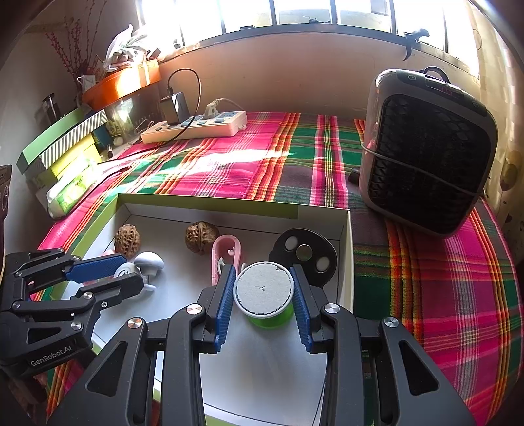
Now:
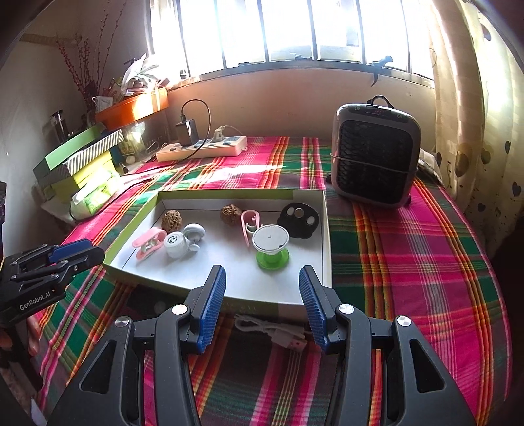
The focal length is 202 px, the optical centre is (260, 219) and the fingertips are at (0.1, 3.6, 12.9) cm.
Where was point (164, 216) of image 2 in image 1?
[117, 233]
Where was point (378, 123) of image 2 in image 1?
[444, 107]
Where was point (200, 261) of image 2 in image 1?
[157, 306]
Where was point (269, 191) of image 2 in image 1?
[261, 203]
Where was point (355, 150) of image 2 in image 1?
[403, 145]
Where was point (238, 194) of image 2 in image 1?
[216, 204]
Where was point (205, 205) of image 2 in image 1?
[173, 215]
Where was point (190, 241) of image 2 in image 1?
[144, 277]
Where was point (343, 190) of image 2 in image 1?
[376, 203]
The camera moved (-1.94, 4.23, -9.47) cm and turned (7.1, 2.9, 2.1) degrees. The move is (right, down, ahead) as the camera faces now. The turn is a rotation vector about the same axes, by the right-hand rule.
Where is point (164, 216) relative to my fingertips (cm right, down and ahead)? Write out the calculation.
In image 1: (117, 233)
Lens distortion: too large to triangulate
Depth by eye ≈ 23.7 cm
Right of the camera ≈ -12.2 cm
Down from the camera ≈ -0.5 cm
From the fingertips = (right, down, depth) - fingertips = (-12.2, -0.5, 23.7) - (0.1, 3.6, 12.9) = (-12.3, -4.1, 10.8) cm
Between the fingers? no
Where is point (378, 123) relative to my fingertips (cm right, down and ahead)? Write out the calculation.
In image 1: (444, 107)
Lens distortion: too large to triangulate
Depth by eye ≈ 18.2 cm
Right of the camera ≈ 13.5 cm
Down from the camera ≈ -11.0 cm
From the fingertips = (right, down, depth) - fingertips = (13.5, -11.0, 18.2) - (0.1, 3.6, 12.9) = (13.4, -14.6, 5.3) cm
Between the fingers? no
